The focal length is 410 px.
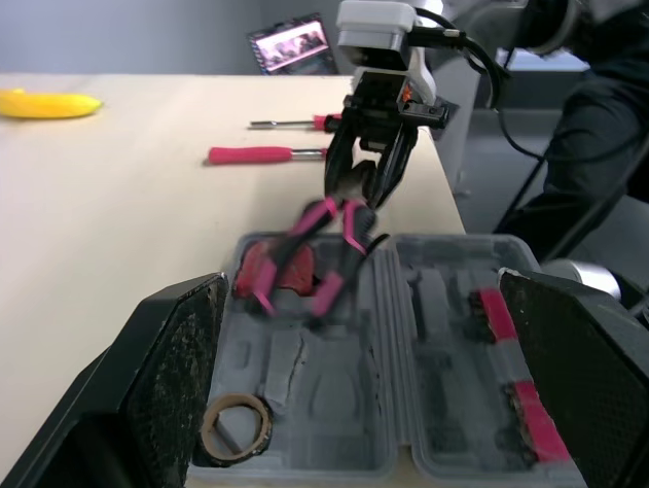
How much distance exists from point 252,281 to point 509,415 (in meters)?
0.188

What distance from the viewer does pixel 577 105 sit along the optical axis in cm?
75.1

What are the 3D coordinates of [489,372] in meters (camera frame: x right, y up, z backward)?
(0.104, -0.081, -0.256)

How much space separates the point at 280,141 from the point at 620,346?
48.4 centimetres

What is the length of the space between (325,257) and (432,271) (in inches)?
3.36

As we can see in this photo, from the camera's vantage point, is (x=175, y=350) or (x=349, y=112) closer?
(x=175, y=350)

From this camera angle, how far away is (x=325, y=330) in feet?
0.905

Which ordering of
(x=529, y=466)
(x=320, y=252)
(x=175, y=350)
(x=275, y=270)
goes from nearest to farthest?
(x=175, y=350), (x=529, y=466), (x=275, y=270), (x=320, y=252)

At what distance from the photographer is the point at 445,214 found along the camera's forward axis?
0.399 m

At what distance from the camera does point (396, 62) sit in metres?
0.258

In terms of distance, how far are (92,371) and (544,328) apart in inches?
3.25

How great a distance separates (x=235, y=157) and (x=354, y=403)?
0.324 metres

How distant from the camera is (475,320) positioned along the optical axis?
28.7 cm

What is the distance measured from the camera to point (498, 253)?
0.334m

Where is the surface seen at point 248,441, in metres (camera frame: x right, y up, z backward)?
(-0.040, -0.104, -0.216)

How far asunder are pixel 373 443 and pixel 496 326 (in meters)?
0.118

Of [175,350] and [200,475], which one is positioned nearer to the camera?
[175,350]

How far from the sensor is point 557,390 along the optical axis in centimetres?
7.7

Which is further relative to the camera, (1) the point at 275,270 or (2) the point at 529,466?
(1) the point at 275,270

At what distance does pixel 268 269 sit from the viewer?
0.888ft

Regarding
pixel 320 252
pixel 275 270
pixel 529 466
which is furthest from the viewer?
pixel 320 252

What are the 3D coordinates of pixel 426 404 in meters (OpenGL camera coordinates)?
(0.060, -0.093, -0.238)

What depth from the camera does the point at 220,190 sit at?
426mm
